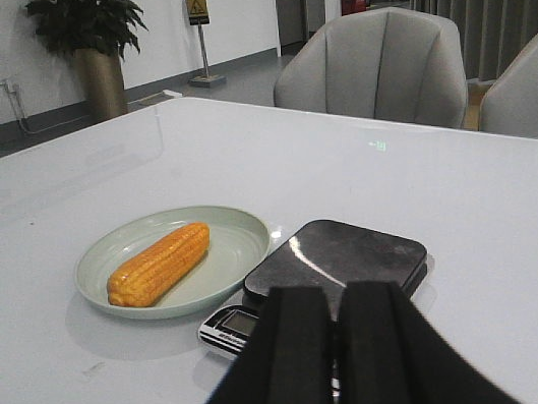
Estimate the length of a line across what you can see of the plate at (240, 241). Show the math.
True span ≈ 19.0 cm
Edge pixels: (78, 289), (268, 237)
Apparent span = √((268 - 78)² + (289 - 237)²) = 197 px
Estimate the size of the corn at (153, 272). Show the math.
True span ≈ 12.1 cm
Edge pixels: (109, 302), (208, 236)
Apparent span = √((208 - 109)² + (302 - 236)²) = 119 px
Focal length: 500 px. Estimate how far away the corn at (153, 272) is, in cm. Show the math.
Depth = focal length × true span / apparent span = 500 × 12.1 / 119 = 50.8 cm
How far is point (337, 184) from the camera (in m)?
0.72
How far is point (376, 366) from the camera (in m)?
0.08
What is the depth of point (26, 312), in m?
0.49
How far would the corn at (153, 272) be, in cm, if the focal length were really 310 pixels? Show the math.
Depth = focal length × true span / apparent span = 310 × 12.1 / 119 = 31.5 cm
